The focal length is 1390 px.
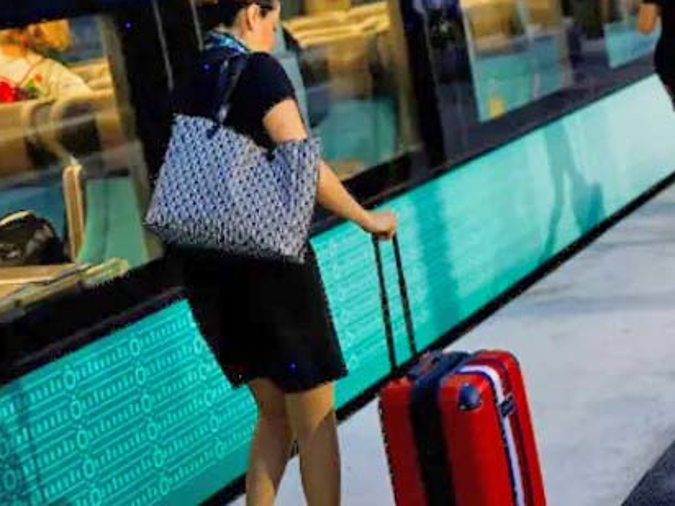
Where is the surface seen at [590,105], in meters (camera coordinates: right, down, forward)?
(1.54, -0.90, 8.32)

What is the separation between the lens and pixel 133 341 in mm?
4600

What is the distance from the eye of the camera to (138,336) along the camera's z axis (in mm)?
4622

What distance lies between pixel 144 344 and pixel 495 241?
9.13 ft

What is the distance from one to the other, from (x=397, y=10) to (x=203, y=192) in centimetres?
308

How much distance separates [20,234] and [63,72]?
0.54m

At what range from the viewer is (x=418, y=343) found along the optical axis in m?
6.31

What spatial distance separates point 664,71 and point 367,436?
10.4ft

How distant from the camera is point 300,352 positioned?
145 inches

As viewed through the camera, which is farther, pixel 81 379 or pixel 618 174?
pixel 618 174

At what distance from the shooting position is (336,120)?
603 cm

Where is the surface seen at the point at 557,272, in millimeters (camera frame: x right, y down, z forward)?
(1200, 109, 7503)

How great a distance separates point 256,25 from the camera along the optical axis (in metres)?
3.69

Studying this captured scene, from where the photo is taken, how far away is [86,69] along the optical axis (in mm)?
4631

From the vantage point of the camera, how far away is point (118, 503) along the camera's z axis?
14.8 feet

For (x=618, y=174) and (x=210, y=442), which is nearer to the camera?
(x=210, y=442)

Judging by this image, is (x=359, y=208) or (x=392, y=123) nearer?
(x=359, y=208)

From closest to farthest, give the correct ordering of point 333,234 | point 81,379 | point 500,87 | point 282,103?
point 282,103
point 81,379
point 333,234
point 500,87

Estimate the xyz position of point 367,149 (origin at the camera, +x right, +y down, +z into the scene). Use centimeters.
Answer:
(13, -46, 615)

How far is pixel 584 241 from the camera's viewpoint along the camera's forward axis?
8104 mm

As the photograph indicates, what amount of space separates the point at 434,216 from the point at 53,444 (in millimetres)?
2647

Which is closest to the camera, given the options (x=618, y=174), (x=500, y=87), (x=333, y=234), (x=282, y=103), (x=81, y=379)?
(x=282, y=103)

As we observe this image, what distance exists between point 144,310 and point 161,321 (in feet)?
0.29
